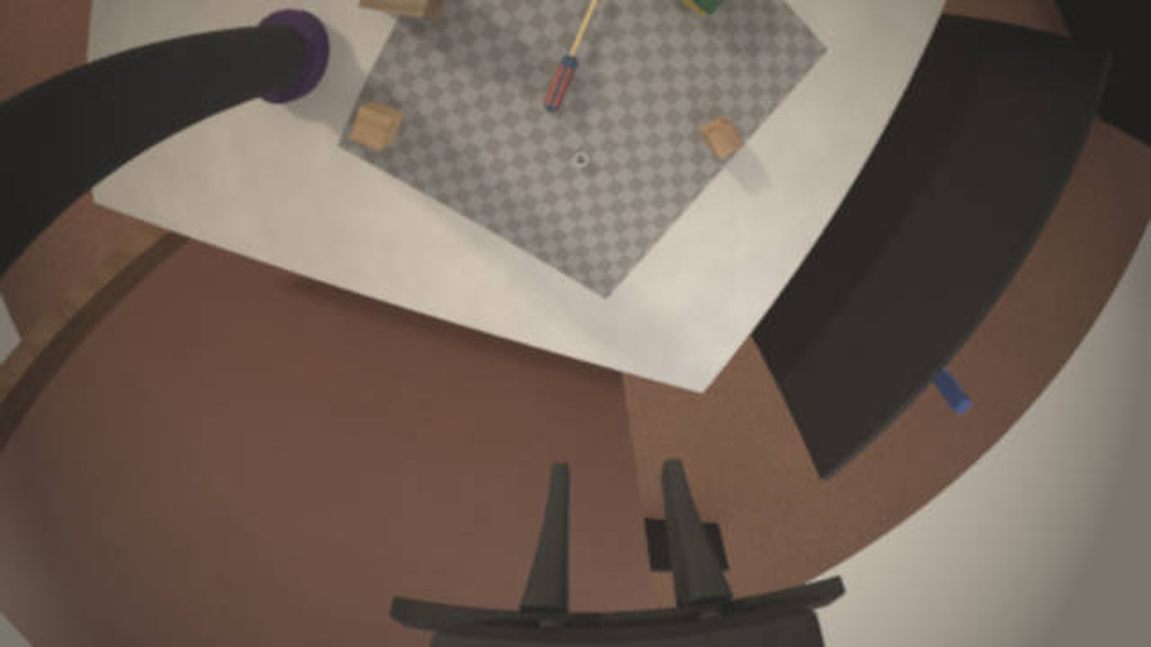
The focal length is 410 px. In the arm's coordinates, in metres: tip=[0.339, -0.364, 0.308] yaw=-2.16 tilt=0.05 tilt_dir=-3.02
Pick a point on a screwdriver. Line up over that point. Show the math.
Screwdriver: pixel (565, 70)
Going straight down, the gripper lands at: (579, 173)
Gap right in the image ≈ -0.010 m
Gap up in the image ≈ 0.093 m
Image right, in the arm's axes = (cos(yaw), sin(yaw)) = (cos(-2.16), sin(-2.16)) = (-0.556, -0.831)
Image up, in the arm's axes = (-sin(yaw), cos(yaw)) = (0.831, -0.556)
Move = gap right × image right + gap up × image up = -0.010 × (-0.556, -0.831) + 0.093 × (0.831, -0.556) = (0.083, -0.043) m
Target = tip + move = (0.339, -0.364) + (0.083, -0.043) = (0.422, -0.407) m
Distance to move = √(0.083² + (-0.043)²) = 0.093 m
Lined up before moving (within 0.02 m)? 0.093 ≥ 0.02, so no
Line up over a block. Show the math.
Block: pixel (722, 137)
Going straight down, the gripper lands at: (579, 173)
Gap right in the image ≈ 0.119 m
Gap up in the image ≈ 0.042 m
Image right, in the arm's axes = (cos(yaw), sin(yaw)) = (cos(-2.16), sin(-2.16)) = (-0.556, -0.831)
Image up, in the arm's axes = (-sin(yaw), cos(yaw)) = (0.831, -0.556)
Move = gap right × image right + gap up × image up = 0.119 × (-0.556, -0.831) + 0.042 × (0.831, -0.556) = (-0.031, -0.122) m
Target = tip + move = (0.339, -0.364) + (-0.031, -0.122) = (0.308, -0.486) m
Distance to move = √((-0.031)² + (-0.122)²) = 0.126 m
Lined up before moving (within 0.02 m)? 0.126 ≥ 0.02, so no
